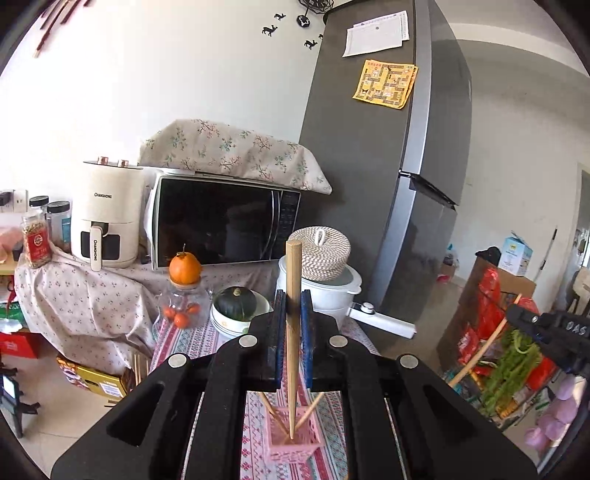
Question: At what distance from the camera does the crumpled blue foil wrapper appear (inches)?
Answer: not in this picture

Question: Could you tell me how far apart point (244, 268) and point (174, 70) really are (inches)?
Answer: about 32.0 in

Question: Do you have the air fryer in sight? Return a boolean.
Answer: true

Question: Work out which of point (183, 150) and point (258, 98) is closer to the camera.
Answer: point (183, 150)

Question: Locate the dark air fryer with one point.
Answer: dark air fryer not found

